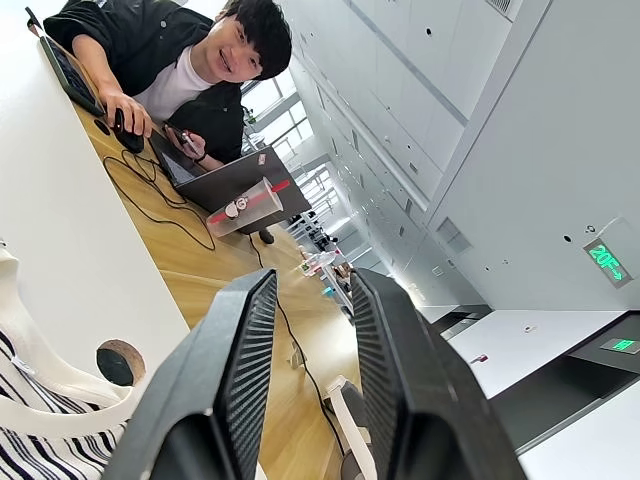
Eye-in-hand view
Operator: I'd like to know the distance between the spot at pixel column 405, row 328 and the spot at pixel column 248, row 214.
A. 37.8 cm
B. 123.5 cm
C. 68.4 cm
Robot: C
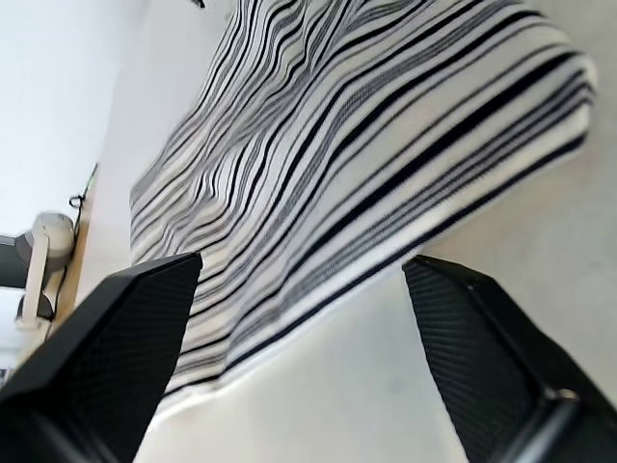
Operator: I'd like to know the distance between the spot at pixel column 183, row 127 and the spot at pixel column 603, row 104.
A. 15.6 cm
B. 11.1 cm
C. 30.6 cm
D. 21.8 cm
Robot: C
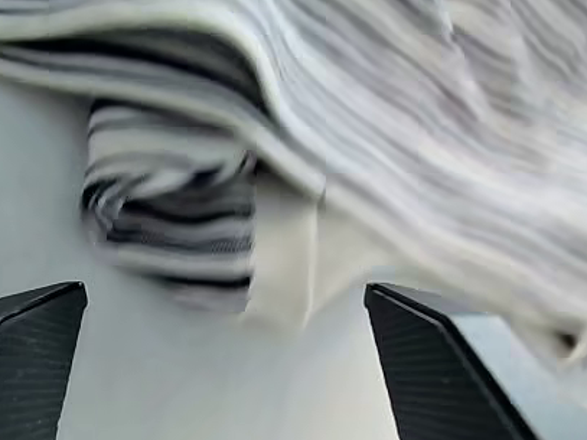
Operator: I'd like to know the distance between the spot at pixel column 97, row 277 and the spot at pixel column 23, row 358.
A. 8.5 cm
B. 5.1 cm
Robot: B
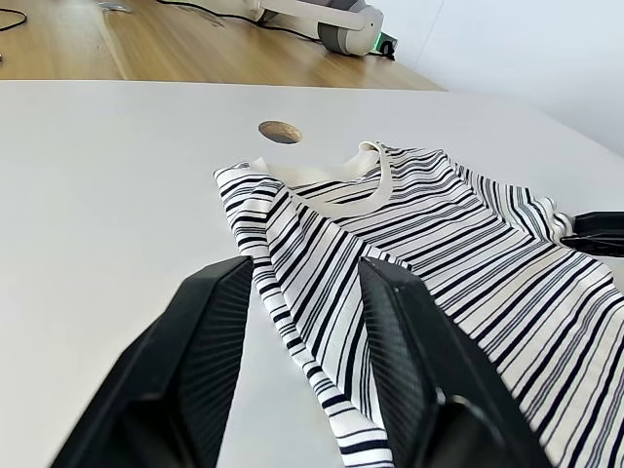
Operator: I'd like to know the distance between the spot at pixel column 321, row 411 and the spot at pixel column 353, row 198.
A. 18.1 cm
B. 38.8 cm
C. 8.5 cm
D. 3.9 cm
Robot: A
